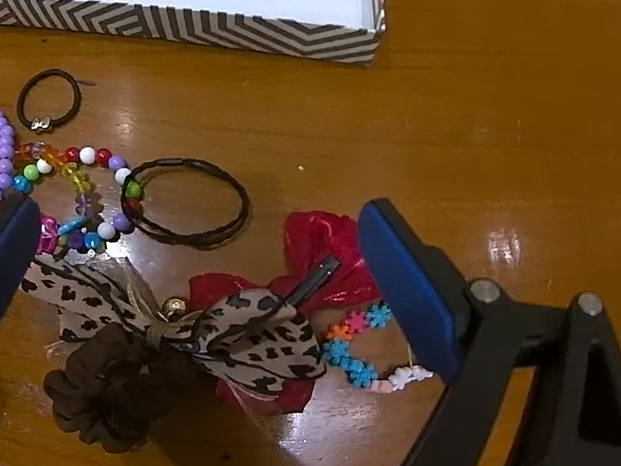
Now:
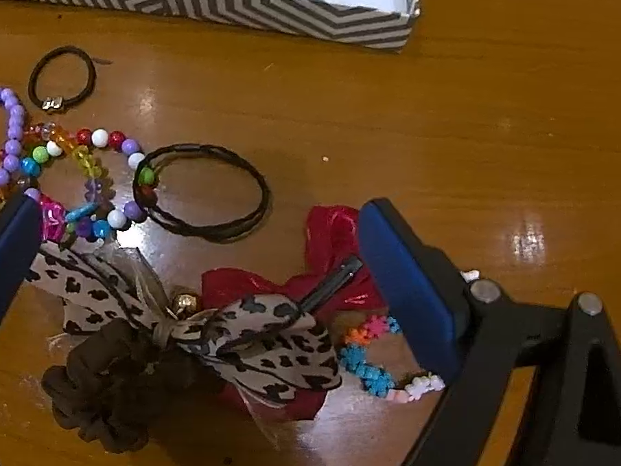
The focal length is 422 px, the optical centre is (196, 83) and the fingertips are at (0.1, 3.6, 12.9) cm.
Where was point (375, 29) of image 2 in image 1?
[344, 45]
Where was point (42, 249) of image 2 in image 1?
[37, 260]
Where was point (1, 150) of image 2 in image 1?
out of view
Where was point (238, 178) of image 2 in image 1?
[220, 189]
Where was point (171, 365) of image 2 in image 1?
[168, 365]
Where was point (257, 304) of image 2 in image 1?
[242, 300]
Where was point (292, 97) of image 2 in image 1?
[267, 111]
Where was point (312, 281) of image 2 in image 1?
[294, 281]
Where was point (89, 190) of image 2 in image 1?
[79, 204]
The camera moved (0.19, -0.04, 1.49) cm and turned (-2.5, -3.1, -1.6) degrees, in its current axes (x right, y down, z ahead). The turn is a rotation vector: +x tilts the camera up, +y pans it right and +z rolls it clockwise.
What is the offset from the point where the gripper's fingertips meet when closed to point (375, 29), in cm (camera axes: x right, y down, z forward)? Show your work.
Match in image 1: (344, 45)
Lens distortion: too large to triangulate
Estimated depth ≈ 21.9 cm
Right of the camera ≈ 10.0 cm
Down from the camera ≈ -3.0 cm
From the fingertips = (right, down, depth) - fingertips = (10.0, -3.0, 21.9) - (0.1, 3.6, 12.9) = (9.9, -6.6, 9.0) cm
Between the fingers? no
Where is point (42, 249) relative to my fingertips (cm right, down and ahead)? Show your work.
Match in image 1: (37, 260)
Lens distortion: too large to triangulate
Estimated depth ≈ 16.7 cm
Right of the camera ≈ -6.8 cm
Down from the camera ≈ 7.3 cm
From the fingertips = (right, down, depth) - fingertips = (-6.8, 7.3, 16.7) - (0.1, 3.6, 12.9) = (-6.9, 3.7, 3.8) cm
Between the fingers? no
